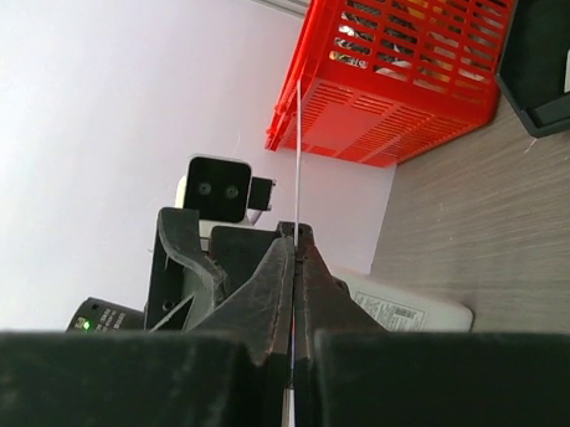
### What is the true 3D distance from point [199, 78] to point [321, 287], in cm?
87 cm

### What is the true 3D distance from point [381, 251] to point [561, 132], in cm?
43 cm

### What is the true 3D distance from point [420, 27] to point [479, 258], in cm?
26 cm

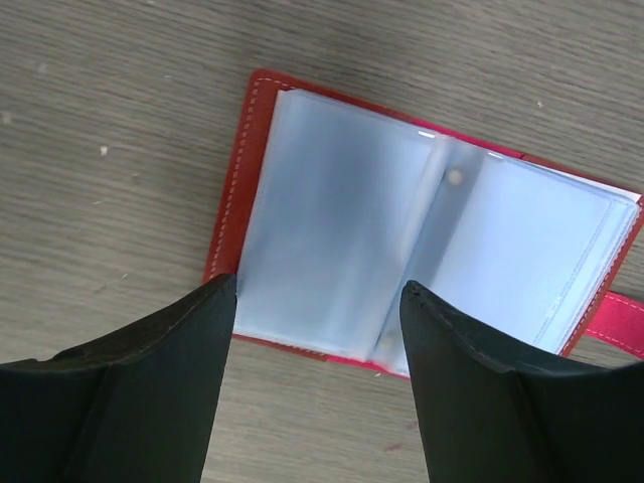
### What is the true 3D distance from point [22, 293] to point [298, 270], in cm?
11 cm

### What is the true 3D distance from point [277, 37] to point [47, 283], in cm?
13 cm

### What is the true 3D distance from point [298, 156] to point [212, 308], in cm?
6 cm

